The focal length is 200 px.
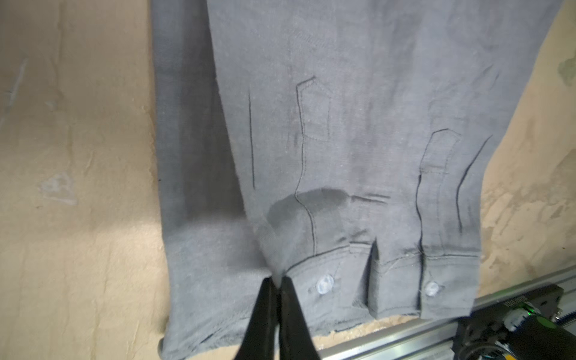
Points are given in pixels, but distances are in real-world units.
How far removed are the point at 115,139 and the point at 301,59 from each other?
4.46 inches

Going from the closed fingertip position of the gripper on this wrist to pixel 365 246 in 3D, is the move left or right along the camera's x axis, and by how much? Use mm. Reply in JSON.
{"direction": "right", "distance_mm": 70}

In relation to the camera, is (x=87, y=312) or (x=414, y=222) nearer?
(x=87, y=312)

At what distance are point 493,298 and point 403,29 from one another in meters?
0.337

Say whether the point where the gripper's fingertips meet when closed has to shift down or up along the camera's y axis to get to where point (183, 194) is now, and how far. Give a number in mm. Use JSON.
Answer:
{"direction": "up", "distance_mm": 39}

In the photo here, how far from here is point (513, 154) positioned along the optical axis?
201 millimetres

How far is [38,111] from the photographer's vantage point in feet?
0.328

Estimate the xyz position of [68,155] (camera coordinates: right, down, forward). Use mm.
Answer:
(-112, -9, 108)

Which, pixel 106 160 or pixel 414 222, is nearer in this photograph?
pixel 106 160

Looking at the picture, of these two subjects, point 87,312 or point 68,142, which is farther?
point 87,312

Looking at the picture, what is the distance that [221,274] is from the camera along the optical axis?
14.1 cm

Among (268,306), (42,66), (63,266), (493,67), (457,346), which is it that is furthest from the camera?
(457,346)

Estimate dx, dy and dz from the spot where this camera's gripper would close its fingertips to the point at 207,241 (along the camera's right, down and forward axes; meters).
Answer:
(-0.045, -0.009, 0.040)

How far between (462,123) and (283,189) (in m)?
0.159

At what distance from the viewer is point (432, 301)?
6.84 inches

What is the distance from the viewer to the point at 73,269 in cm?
12.2

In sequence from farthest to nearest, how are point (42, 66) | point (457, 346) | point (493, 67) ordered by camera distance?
point (457, 346), point (493, 67), point (42, 66)

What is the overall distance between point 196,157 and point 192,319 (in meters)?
0.112

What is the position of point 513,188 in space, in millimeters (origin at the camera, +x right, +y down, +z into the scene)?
(256, 14, 217)

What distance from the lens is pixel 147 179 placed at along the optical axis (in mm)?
120

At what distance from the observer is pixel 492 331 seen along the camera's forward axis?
0.869 feet

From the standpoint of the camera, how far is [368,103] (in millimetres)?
137

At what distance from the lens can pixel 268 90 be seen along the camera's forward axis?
0.116 m

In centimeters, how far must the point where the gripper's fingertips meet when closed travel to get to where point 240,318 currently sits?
8.6

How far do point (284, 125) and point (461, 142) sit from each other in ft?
0.518

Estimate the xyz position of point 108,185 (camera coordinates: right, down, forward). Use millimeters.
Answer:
(-97, 6, 116)

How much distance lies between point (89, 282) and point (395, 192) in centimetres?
22.3
